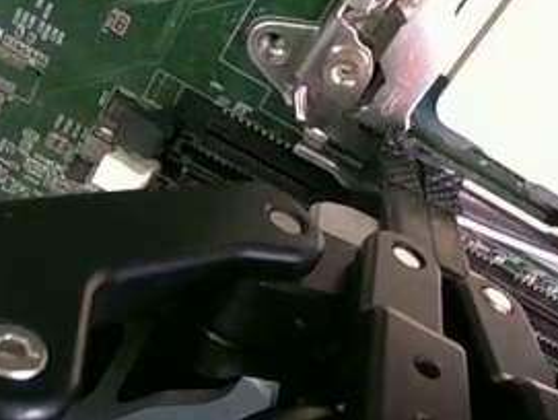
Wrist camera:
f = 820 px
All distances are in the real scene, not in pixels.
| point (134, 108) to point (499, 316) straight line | 2.7 in |
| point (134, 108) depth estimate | 5.5 in |
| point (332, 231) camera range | 4.8 in |
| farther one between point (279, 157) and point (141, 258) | point (279, 157) |
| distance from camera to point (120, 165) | 5.6 in |
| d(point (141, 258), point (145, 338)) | 0.6 in |
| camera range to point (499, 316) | 4.6 in |
